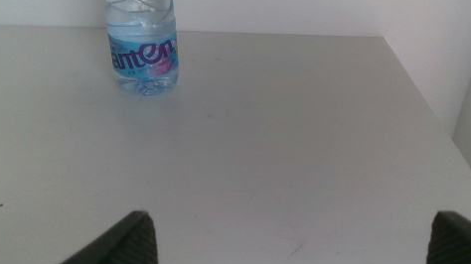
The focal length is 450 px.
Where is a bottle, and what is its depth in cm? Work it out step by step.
Position in the image: (139, 3)
Endpoints: (106, 23), (173, 13)
Size in pixels = √((173 − 106)² + (23 − 13)²) = 68 px
Physical size ≈ 6.5 cm
Distance = focal length × physical size / size in pixels = 450 × 6.5 / 68 = 43.0 cm
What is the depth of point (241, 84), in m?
0.514
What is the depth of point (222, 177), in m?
0.367
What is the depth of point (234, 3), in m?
0.618
